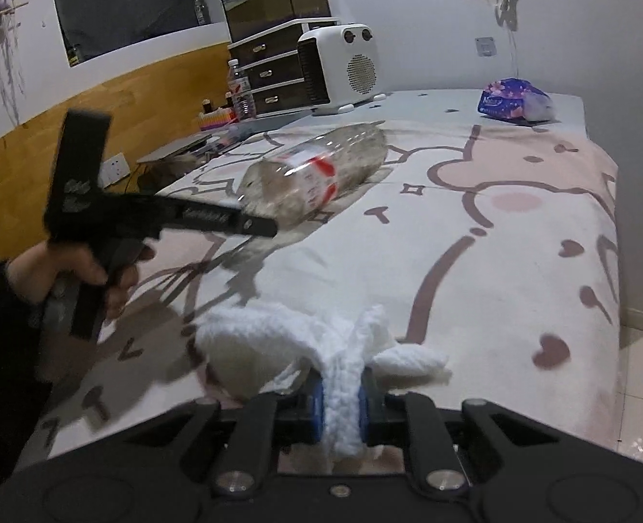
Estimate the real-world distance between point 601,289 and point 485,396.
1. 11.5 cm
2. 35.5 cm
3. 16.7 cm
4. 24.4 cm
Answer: 1
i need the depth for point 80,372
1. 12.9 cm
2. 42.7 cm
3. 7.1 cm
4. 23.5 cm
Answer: 4
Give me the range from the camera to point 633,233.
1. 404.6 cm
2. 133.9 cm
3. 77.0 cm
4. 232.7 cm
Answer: 3
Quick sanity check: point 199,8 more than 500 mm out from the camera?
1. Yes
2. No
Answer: 1
